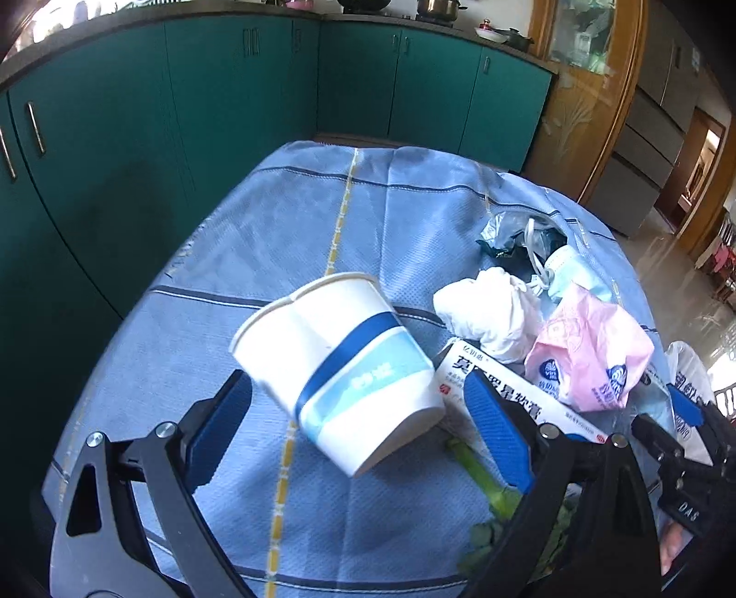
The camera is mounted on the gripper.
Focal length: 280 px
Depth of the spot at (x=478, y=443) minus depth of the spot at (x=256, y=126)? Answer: -0.710 meters
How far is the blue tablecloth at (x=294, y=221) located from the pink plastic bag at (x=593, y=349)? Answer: 0.236 meters
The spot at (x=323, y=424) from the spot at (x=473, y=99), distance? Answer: 1.676 meters
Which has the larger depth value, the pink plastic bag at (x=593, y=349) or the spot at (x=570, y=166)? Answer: the spot at (x=570, y=166)
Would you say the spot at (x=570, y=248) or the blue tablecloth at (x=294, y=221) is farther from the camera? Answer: the blue tablecloth at (x=294, y=221)
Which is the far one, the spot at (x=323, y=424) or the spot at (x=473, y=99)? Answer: the spot at (x=473, y=99)
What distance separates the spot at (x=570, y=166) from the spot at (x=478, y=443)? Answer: 1.399 meters
